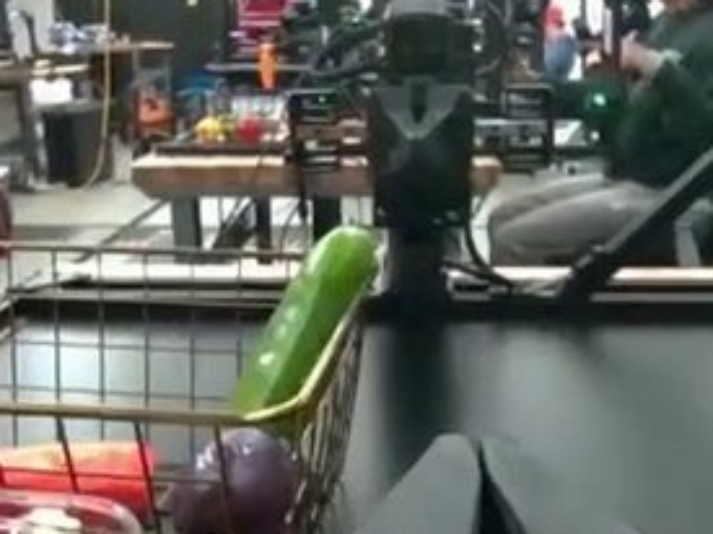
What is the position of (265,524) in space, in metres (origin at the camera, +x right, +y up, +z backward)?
(-0.037, -0.107, -0.343)

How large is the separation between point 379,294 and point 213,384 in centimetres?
20.6

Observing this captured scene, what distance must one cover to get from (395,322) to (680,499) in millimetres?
335

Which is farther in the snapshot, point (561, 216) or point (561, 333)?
point (561, 216)

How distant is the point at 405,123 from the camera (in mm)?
561

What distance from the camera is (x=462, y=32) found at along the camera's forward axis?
590 mm

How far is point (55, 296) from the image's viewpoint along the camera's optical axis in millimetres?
794

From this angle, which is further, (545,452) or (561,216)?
(561,216)

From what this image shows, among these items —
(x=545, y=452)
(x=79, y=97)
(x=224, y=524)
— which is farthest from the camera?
(x=79, y=97)

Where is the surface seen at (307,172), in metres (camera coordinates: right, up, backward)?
(-0.098, 0.190, -1.747)

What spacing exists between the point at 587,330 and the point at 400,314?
6.56 inches

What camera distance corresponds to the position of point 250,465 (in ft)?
1.142

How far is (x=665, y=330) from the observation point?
0.710 m

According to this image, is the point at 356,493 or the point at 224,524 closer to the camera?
the point at 224,524

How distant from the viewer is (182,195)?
1798mm

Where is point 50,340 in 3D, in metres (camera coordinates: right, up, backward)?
(-0.256, -0.063, -0.716)

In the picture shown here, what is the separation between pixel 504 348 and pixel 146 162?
1.307 meters

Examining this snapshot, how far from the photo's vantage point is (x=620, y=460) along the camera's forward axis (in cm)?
49.7

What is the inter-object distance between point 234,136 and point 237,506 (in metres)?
1.724

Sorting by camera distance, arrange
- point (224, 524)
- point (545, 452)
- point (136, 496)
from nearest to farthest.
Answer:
point (224, 524)
point (136, 496)
point (545, 452)

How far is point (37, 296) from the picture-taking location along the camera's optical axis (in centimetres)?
79.1

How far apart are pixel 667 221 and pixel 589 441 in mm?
294

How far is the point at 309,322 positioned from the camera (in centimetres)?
44.8
